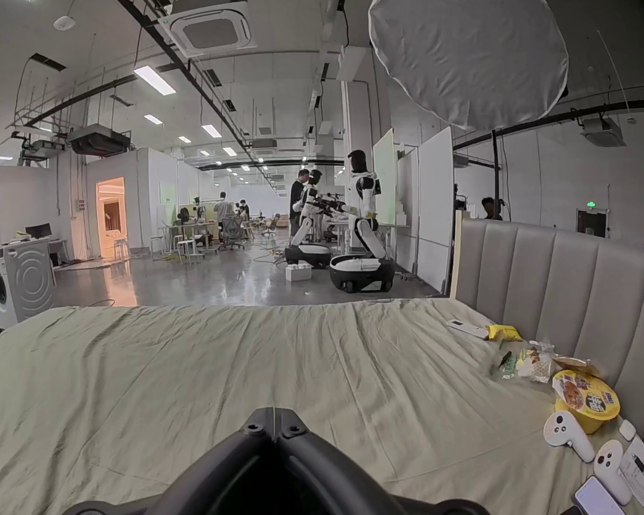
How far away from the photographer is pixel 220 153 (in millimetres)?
6890

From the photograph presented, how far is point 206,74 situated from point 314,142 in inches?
134.38

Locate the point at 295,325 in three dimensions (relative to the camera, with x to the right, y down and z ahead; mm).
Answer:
(-81, 209, 803)

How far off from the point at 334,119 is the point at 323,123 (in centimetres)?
31.7

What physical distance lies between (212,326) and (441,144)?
2828 millimetres

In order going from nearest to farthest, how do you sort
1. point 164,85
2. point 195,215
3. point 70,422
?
point 70,422
point 164,85
point 195,215

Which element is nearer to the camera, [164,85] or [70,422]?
[70,422]

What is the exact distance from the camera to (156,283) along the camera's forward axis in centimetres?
344.6

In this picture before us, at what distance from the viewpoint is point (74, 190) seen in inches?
190.66

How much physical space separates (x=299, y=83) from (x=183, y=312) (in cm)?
709.2

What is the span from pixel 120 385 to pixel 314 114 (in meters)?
7.656

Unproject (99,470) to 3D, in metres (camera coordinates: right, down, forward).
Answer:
(-0.308, 0.298, 0.198)

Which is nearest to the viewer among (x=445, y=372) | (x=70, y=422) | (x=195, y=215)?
(x=70, y=422)

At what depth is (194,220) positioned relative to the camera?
18.279 ft

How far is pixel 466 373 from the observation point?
535 mm

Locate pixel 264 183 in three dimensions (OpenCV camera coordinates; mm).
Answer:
(-1468, -2020, 6939)

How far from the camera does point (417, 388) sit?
0.492 m

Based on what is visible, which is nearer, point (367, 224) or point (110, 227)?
point (367, 224)

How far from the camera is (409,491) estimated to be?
253mm

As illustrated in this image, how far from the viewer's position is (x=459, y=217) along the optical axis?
3.501 feet

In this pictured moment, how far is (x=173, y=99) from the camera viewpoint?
538.2 centimetres

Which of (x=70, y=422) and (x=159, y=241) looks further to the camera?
(x=159, y=241)

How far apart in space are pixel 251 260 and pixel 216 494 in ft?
16.520
